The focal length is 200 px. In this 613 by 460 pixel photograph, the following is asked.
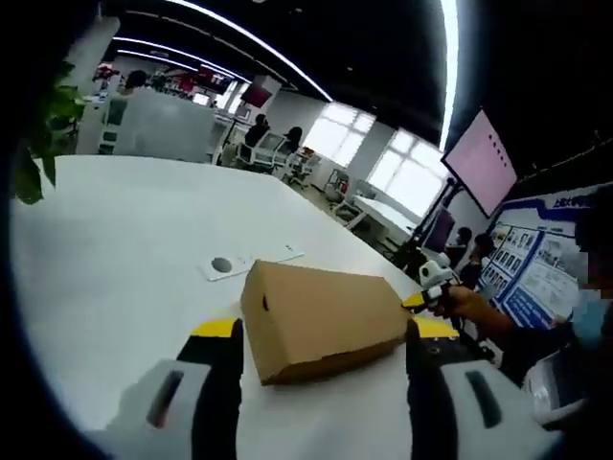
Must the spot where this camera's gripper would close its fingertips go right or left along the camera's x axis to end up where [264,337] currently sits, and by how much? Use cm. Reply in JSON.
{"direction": "left", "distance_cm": 6.0}

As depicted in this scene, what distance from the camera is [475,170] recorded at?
0.759 m

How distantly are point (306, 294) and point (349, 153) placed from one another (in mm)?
5648

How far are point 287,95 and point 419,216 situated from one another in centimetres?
569.8

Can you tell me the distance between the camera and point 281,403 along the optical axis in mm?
182

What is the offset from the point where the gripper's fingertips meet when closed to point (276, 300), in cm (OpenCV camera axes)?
(-4.9, 3.1, 10.2)

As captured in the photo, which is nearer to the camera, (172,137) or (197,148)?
(172,137)

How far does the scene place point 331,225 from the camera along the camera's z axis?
0.911m

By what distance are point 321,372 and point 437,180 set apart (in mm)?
5404

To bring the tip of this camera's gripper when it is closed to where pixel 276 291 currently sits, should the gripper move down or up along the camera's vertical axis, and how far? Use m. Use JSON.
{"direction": "down", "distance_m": 0.024}

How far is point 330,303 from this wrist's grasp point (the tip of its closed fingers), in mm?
160

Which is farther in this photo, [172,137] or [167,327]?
[172,137]

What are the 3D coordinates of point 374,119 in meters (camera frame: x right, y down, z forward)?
(1.556, -3.175, 4.938)

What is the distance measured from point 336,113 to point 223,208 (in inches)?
238.00

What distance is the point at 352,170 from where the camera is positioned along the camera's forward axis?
5.362 metres

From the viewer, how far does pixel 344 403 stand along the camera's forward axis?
0.217 meters

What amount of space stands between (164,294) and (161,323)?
5.1 centimetres

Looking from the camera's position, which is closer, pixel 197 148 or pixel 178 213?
pixel 178 213

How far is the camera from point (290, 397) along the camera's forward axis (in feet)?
0.649

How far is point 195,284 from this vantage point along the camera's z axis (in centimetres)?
27.4

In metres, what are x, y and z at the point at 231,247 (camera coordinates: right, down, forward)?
(-0.190, 0.034, 0.405)

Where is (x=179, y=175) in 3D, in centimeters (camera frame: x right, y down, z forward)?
(-46.4, -18.5, 53.2)

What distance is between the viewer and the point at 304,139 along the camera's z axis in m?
5.763

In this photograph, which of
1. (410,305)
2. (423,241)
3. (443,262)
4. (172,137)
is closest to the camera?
(410,305)

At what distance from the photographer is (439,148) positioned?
432.2 centimetres

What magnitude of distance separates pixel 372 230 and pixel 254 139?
2.163 m

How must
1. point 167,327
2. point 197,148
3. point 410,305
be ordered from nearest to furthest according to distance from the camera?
point 167,327, point 410,305, point 197,148
